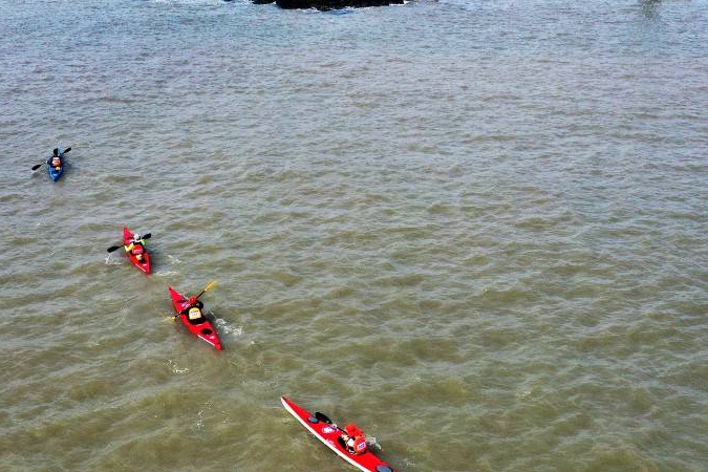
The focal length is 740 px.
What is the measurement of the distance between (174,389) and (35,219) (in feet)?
35.8

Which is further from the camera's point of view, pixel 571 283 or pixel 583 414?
pixel 571 283

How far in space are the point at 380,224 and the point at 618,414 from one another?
10318 mm

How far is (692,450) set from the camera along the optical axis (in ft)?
49.7

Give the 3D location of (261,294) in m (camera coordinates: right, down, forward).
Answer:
(-2.57, 1.62, 20.60)

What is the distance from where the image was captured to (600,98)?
35.9 m

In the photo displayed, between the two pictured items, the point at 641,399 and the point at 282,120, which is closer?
the point at 641,399

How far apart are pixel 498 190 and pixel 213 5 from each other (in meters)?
40.3

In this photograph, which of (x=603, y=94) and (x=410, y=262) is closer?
(x=410, y=262)

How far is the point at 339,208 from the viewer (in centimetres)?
2534

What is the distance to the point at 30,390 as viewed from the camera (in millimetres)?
16825

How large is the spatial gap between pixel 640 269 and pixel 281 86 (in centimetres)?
2243

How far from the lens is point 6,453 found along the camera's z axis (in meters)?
15.1

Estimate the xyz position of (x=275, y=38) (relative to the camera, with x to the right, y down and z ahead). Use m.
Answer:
(-5.18, -13.02, 48.58)

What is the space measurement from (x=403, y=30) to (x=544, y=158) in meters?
24.8

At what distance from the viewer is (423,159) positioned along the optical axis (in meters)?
29.0

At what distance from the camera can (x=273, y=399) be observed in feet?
54.7

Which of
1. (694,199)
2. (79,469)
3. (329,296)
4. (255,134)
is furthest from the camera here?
(255,134)

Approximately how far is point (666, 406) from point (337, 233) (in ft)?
36.7

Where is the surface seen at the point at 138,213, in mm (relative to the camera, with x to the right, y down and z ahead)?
(-7280, -765, 25011)

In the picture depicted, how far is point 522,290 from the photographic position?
20585 mm

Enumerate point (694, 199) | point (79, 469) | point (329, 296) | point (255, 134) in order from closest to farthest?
point (79, 469), point (329, 296), point (694, 199), point (255, 134)

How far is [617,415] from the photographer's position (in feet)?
52.7
